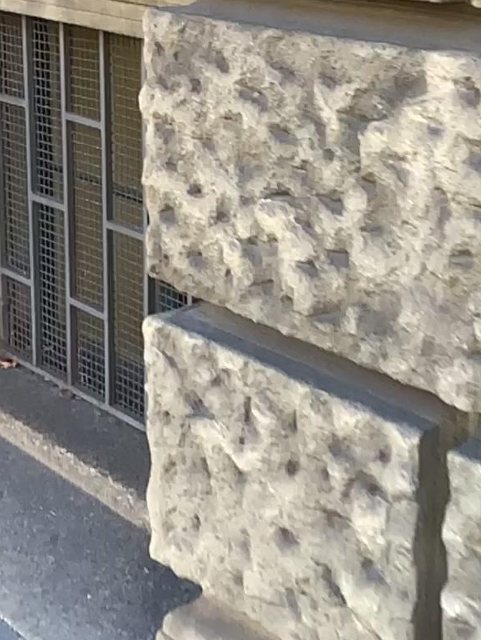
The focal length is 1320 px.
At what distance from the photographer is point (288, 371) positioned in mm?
1979

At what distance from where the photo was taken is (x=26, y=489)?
3.22m

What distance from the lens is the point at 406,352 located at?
173 cm

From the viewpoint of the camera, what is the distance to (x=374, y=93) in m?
1.67

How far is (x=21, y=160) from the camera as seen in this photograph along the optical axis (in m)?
3.53

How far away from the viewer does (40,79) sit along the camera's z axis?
3.40 metres

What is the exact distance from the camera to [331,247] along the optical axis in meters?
1.81

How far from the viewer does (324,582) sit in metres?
2.01

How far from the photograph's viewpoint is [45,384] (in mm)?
3629
